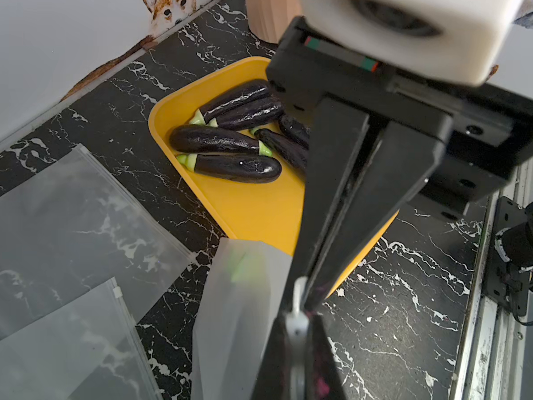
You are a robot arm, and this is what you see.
Query: Does reaching the yellow tray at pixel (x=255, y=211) mean moving the hand left or right?
Result: left
Query: Compute the distance along the gripper's forward axis from the finger tips to the yellow tray. I need it in metres.
Result: 0.314
